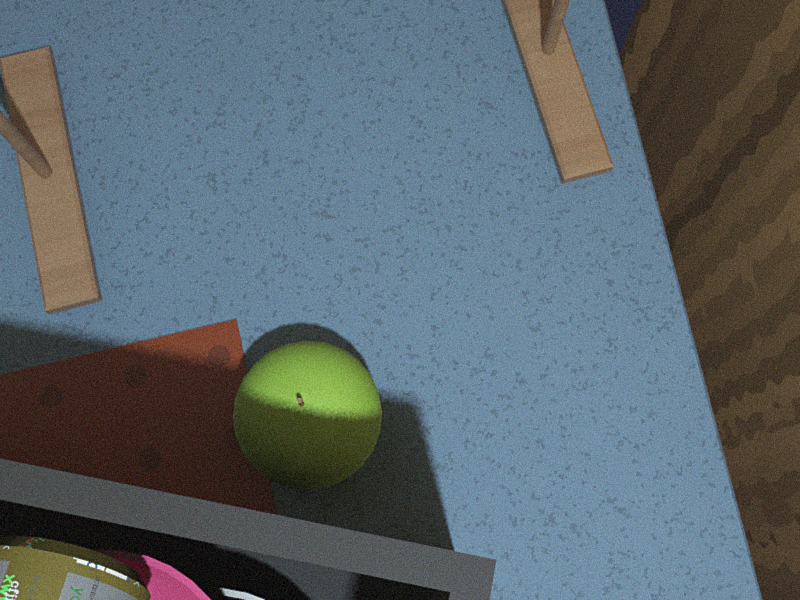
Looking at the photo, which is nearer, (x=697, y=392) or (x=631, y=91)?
(x=697, y=392)

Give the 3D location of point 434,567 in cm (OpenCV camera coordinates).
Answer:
(1.1, 8.3, 31.2)

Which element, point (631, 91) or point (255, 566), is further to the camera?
point (631, 91)

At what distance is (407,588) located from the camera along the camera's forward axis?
1.703 ft

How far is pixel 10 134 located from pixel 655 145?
1.795ft

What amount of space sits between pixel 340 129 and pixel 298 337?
128mm

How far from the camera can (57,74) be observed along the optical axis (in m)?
0.600

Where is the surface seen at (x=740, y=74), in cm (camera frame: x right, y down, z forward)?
(22.6, -15.0, 66.5)

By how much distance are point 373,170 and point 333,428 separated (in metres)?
0.174

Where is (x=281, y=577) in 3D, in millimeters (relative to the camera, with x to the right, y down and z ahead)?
(-62, 144, 521)

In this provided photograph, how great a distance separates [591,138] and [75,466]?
0.340 metres

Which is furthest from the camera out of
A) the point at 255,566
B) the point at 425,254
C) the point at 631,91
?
the point at 631,91

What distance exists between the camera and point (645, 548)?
20.83 inches

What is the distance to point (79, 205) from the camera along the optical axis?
56.8 centimetres

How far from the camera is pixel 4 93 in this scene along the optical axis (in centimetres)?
59.7

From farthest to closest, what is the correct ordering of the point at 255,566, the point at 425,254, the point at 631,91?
the point at 631,91 → the point at 425,254 → the point at 255,566

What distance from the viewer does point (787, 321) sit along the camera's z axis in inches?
25.95

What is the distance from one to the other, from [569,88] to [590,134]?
0.031 meters

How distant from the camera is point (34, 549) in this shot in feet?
1.217

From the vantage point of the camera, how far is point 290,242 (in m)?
0.573

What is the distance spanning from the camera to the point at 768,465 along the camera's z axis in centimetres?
73.5

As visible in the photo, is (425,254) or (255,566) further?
(425,254)

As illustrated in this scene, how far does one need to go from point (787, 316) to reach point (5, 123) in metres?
0.489
